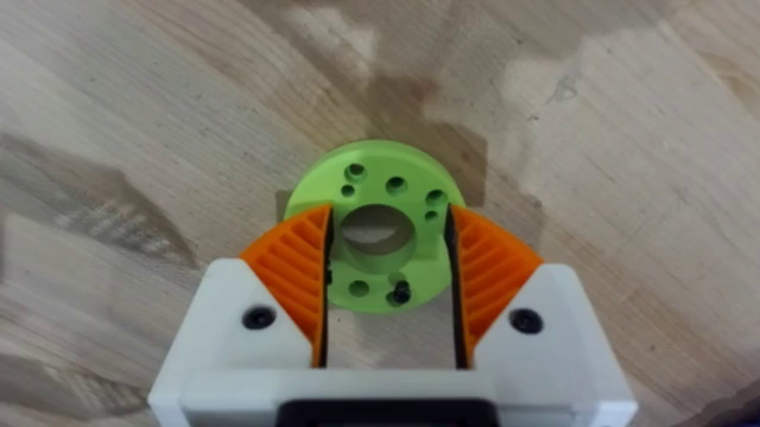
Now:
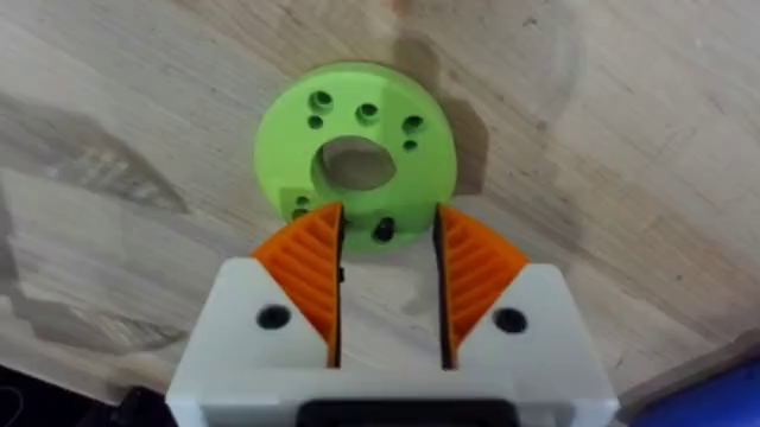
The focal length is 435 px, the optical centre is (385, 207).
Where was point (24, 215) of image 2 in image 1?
[20, 263]
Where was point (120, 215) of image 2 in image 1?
[125, 267]
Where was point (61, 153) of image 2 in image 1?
[78, 203]
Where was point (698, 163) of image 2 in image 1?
[667, 244]
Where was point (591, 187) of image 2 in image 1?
[578, 261]
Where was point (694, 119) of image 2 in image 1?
[663, 206]
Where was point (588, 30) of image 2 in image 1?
[579, 128]
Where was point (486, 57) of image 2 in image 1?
[494, 143]
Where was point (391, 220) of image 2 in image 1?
[407, 284]
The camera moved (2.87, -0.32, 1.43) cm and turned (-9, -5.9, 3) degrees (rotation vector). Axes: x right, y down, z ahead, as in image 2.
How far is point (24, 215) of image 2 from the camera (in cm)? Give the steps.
Same point in image 1: (20, 263)
Lens distortion: small
With the camera's turn undone = (20, 263) rotated by (9, 5.9, -3) degrees = (95, 209)
Shift in x = 95 − 24 = 71 px
Pixels from centre = 95 − 385 = -290 px
Depth = (focal length × move right − pixels from centre × move ahead) / shift = (435 × 2.87 − (-290) × 1.43) / 71 = (1248.45 − (-414.7)) / 71 = 1663.15 / 71 = 23.4 cm
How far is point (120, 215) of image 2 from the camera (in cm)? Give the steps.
Same point in image 1: (125, 267)
Lens distortion: small
With the camera's turn undone = (125, 267) rotated by (9, 5.9, -3) degrees = (186, 208)
Shift in x = 186 − 120 = 66 px
Pixels from centre = 186 − 385 = -199 px
Depth = (focal length × move right − pixels from centre × move ahead) / shift = (435 × 2.87 − (-199) × 1.43) / 66 = (1248.45 − (-284.57)) / 66 = 1533.02 / 66 = 23.2 cm
